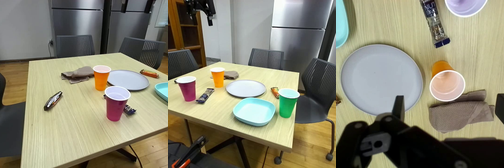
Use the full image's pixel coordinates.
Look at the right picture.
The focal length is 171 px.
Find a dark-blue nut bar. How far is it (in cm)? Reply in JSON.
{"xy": [435, 26], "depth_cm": 47.5}
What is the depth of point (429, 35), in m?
0.501
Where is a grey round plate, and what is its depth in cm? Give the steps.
Pixel: (377, 74)
Opposite edges: (341, 84), (420, 73)
Size in the image = √((420 − 341)² + (84 − 73)²) = 80 px
Actual size ≈ 26.6 cm
Distance from the camera = focal length × actual size ÷ size in the image = 171 × 26.6 ÷ 80 = 56.9 cm
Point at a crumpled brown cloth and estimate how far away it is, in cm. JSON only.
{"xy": [461, 114], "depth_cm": 59.7}
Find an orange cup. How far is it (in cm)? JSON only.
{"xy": [439, 66], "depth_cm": 48.2}
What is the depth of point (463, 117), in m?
0.601
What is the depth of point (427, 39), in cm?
50.6
